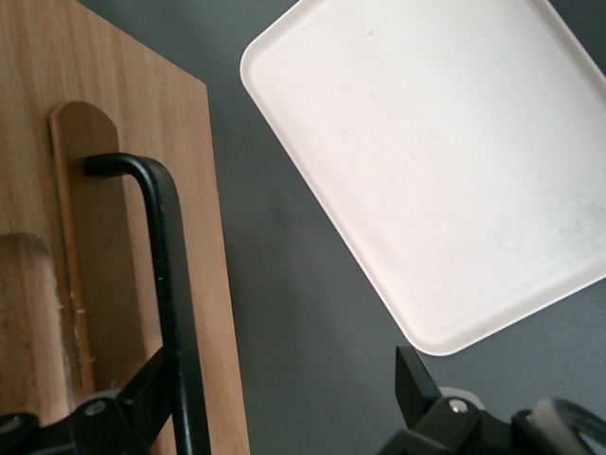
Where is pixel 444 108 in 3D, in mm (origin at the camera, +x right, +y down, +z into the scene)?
(132, -115, 351)

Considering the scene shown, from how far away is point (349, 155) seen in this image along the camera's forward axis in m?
0.378

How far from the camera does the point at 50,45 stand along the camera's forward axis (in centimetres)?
14.0

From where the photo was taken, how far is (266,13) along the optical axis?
0.389 m

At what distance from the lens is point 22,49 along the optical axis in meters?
0.130

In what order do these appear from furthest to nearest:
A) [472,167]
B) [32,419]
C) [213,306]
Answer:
[472,167]
[213,306]
[32,419]

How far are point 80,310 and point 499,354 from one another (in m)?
0.368

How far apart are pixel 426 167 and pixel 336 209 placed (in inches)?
3.90

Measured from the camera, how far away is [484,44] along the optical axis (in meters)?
0.338

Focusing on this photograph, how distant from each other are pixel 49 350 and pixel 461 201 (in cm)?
33.8

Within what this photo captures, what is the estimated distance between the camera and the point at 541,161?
333 millimetres

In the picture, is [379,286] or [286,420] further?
[286,420]

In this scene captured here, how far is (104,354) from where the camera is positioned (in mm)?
135

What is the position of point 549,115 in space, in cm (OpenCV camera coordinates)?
(22.0, -10.3, 32.9)

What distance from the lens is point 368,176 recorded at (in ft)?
1.228

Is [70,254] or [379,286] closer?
[70,254]

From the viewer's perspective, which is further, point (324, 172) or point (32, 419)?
point (324, 172)

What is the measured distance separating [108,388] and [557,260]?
369 millimetres

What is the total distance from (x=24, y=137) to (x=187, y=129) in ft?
0.344

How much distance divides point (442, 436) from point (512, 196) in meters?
0.316

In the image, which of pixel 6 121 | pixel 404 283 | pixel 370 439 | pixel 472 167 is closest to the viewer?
pixel 6 121

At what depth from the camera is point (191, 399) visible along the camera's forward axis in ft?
0.406

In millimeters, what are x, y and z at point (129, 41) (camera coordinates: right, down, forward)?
(-90, -94, 183)
